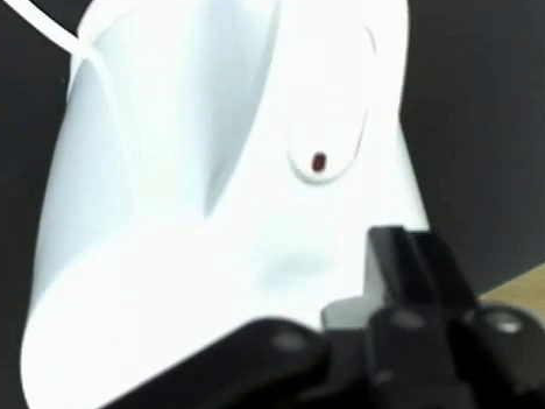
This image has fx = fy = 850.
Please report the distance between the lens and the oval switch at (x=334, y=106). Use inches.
That's 7.4 in.

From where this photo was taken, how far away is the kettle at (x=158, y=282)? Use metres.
It's 0.210 m away.

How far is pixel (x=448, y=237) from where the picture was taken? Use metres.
It's 0.443 m away.

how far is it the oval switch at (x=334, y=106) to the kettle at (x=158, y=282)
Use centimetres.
Just about 6.2 cm.

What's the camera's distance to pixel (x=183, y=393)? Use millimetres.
Depth: 108 mm.

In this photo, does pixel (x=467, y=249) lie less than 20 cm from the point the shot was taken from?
no

